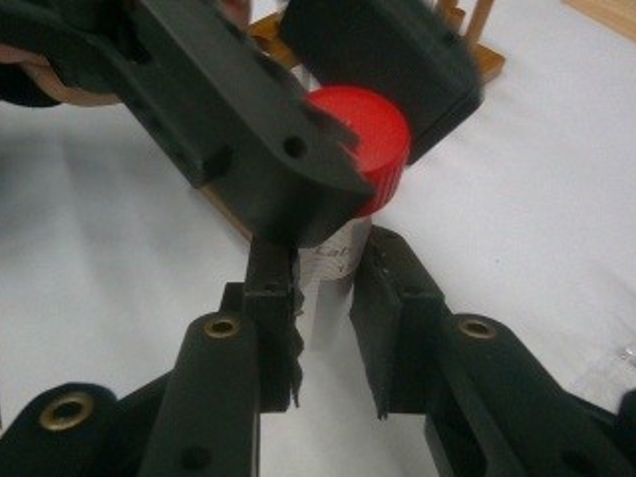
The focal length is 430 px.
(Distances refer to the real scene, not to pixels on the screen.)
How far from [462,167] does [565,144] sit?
0.08 metres

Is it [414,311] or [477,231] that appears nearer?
[414,311]

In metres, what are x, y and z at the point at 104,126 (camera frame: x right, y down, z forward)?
(-0.156, -0.082, 0.303)

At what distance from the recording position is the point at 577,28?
15.00 inches

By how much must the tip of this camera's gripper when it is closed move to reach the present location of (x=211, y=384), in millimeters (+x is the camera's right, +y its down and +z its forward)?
(-14, 13, -55)

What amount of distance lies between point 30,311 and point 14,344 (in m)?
0.02

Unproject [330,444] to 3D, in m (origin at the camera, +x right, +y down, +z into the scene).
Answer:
(0.005, 0.090, 0.190)

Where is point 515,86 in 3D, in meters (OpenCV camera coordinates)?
(0.147, -0.114, 0.336)

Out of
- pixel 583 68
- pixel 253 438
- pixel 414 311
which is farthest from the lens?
pixel 583 68

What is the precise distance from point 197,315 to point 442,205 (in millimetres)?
157

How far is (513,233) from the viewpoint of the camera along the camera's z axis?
0.26 m

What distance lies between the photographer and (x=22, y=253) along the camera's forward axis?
0.24m

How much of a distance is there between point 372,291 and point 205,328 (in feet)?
0.11

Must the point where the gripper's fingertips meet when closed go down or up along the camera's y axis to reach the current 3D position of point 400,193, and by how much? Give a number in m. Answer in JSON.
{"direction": "up", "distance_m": 0.034}

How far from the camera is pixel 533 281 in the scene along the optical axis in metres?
0.24

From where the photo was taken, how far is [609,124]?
0.31m

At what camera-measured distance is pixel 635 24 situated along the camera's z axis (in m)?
0.42

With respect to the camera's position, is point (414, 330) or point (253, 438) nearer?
point (253, 438)

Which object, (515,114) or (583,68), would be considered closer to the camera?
(515,114)

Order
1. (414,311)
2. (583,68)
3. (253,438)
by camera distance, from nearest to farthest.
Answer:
(253,438)
(414,311)
(583,68)

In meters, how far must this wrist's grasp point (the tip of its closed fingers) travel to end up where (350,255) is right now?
0.03

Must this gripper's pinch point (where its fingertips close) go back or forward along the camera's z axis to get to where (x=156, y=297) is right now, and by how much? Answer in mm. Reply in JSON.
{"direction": "forward", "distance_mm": 114}

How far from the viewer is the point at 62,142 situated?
29.2 centimetres

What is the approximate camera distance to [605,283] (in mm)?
242

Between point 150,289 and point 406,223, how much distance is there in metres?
0.15

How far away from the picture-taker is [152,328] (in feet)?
0.71

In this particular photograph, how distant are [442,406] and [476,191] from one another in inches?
8.67
